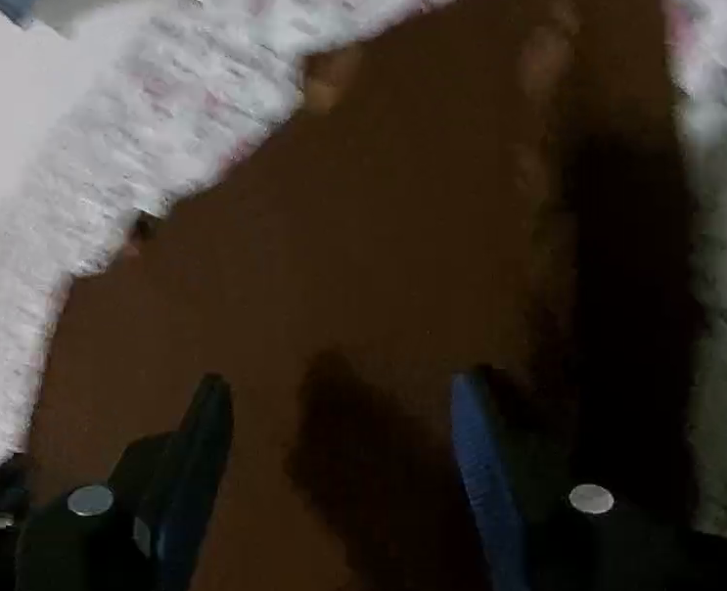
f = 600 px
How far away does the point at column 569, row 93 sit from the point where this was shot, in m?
0.154
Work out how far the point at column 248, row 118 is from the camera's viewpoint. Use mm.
350
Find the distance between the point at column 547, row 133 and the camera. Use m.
0.155
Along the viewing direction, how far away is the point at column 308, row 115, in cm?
26.9
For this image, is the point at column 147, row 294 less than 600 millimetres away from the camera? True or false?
true
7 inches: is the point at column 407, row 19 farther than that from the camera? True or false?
true
